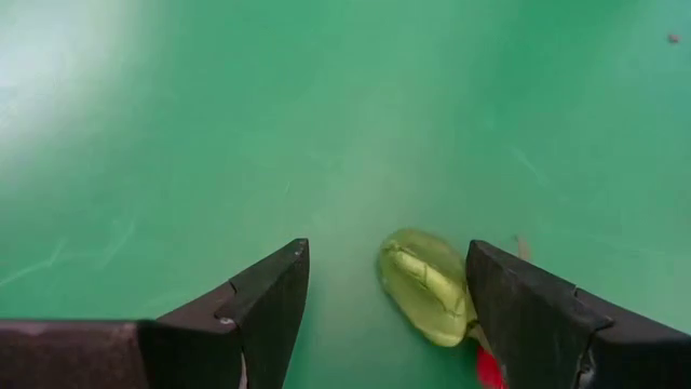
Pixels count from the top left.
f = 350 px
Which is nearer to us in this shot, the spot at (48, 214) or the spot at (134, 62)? the spot at (48, 214)
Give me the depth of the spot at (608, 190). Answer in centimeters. 14.8 centimetres
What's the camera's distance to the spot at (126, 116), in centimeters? 15.7 centimetres
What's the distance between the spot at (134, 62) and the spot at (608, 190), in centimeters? 22.9 centimetres
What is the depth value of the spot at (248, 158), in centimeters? 14.9 centimetres
